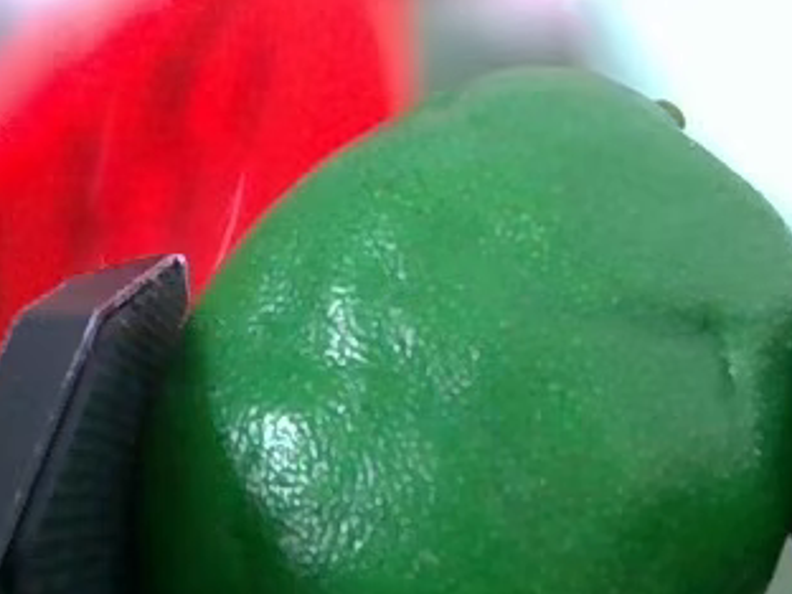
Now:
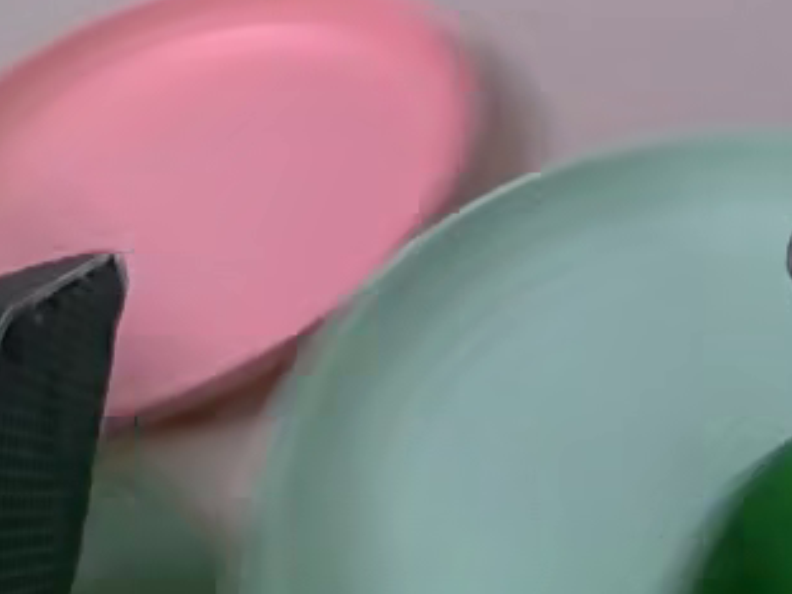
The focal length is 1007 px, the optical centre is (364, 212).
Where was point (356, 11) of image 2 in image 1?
out of view
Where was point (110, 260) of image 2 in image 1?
on the gripper
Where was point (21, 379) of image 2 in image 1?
on the gripper
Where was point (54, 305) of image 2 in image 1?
on the gripper
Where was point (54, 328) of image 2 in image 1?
on the gripper
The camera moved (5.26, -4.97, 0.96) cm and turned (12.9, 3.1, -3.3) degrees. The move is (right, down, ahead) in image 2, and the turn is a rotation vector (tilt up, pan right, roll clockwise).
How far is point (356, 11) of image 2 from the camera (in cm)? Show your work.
In image 1: out of view, so can't triangulate
Estimated depth ≈ 35.1 cm
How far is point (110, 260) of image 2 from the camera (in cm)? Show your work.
In image 1: it moves with the camera, so can't triangulate
Estimated depth ≈ 9.8 cm
